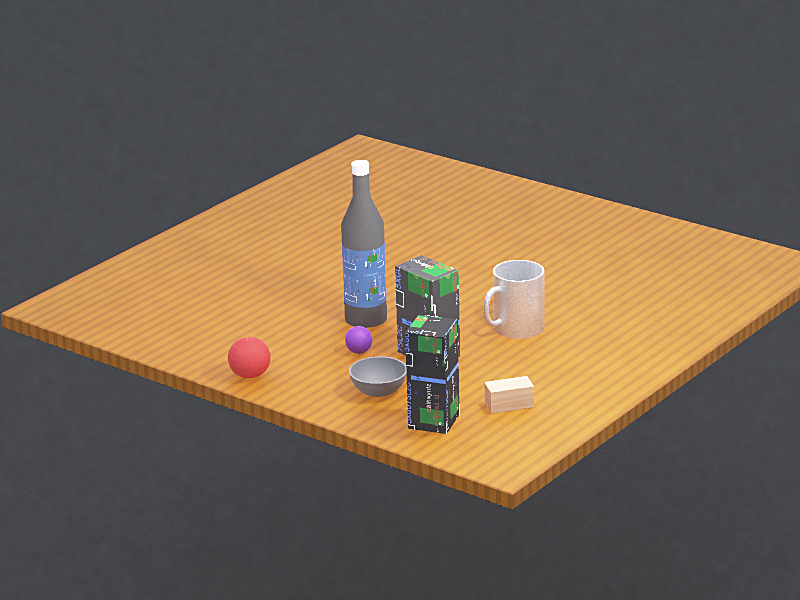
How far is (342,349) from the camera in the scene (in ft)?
14.004

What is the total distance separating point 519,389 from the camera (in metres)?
4.034

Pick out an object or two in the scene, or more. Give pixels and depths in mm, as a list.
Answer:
- mug (516, 299): 4254 mm
- box (432, 373): 3941 mm

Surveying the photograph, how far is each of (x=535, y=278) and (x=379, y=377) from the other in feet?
1.097

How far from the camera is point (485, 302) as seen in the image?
4.249m

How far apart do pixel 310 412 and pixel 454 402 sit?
0.810 feet

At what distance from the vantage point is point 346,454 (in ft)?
18.472

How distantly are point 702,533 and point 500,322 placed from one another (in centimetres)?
119.3

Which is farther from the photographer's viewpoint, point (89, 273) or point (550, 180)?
point (550, 180)

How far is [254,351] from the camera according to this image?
414.3 centimetres

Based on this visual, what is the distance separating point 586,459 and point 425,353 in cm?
171.6

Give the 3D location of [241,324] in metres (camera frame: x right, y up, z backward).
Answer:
(-0.284, -0.044, -4.368)

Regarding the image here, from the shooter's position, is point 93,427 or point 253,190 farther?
point 93,427

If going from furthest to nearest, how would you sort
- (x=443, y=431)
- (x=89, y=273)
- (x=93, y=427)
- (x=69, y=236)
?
1. (x=69, y=236)
2. (x=93, y=427)
3. (x=89, y=273)
4. (x=443, y=431)

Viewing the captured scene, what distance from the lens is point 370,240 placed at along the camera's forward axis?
4.272 m

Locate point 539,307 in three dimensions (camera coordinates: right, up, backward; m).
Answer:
(0.245, -0.013, -4.279)

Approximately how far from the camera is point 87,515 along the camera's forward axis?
17.762 feet

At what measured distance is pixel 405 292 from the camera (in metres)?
4.183
